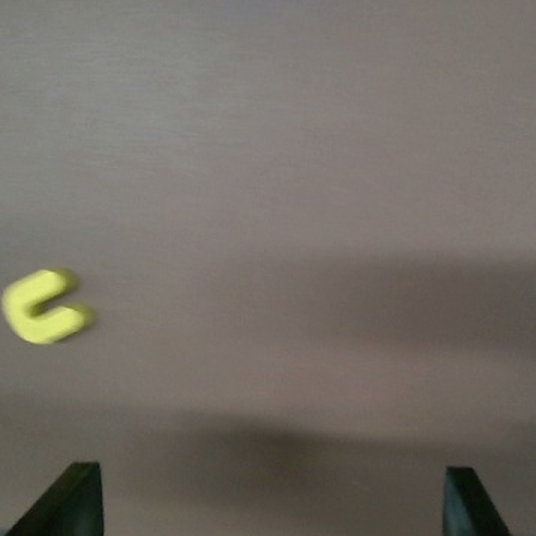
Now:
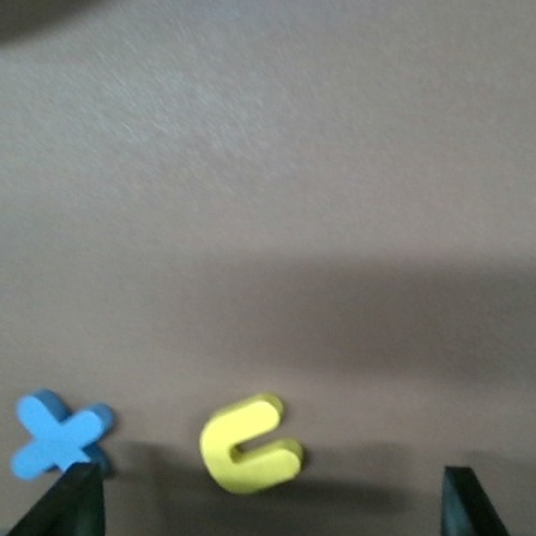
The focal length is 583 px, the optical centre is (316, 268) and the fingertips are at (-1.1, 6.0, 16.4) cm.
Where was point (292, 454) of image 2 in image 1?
[79, 314]
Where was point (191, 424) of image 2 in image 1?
[4, 294]
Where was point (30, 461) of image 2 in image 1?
out of view
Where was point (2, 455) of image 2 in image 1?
out of view
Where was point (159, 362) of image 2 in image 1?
out of view
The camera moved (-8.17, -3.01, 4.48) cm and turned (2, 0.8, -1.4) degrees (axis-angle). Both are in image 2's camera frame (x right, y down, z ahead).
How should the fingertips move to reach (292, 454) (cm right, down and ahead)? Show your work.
Match in image 1: (79, 314)
Lens distortion: small
Without the rotation = (79, 314) rotated by (-2, -0.8, 1.4) degrees = (67, 329)
Disparity in x = 67 - 292 = -225 px
Pixels from centre = 67 - 316 = -249 px
Depth = (focal length · move right - pixels from centre · move ahead) / disparity = (583 · (-8.17) - (-249) · 4.48) / (-225) = (-4763.11 - (-1115.52)) / (-225) = -3647.59 / (-225) = 16.2 cm
Right of the camera = (x - centre x) · depth / focal length = (292 - 316) · 16.2 / 583 = -0.7 cm
Down from the camera = (y - centre y) · depth / focal length = (454 - 268) · 16.2 / 583 = 5.2 cm
Offset = (right, down, depth) - fingertips = (-0.7, 5.2, 16.2) - (-1.1, 6.0, 16.4) = (0.4, -0.8, -0.2) cm
Between the fingers? yes
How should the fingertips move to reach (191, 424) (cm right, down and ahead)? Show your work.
Match in image 1: (4, 294)
Lens distortion: small
Without the rotation = (4, 294) rotated by (-2, -0.8, 1.4) degrees = (-8, 307)
Disparity in x = -8 - 191 = -199 px
Pixels from centre = -8 - 316 = -324 px
Depth = (focal length · move right - pixels from centre · move ahead) / disparity = (583 · (-8.17) - (-324) · 4.48) / (-199) = (-4763.11 - (-1451.52)) / (-199) = -3311.59 / (-199) = 16.6 cm
Right of the camera = (x - centre x) · depth / focal length = (191 - 316) · 16.6 / 583 = -3.6 cm
Down from the camera = (y - centre y) · depth / focal length = (424 - 268) · 16.6 / 583 = 4.4 cm
Offset = (right, down, depth) - fingertips = (-3.6, 4.4, 16.6) - (-1.1, 6.0, 16.4) = (-2.5, -1.6, 0.2) cm
Between the fingers? maybe
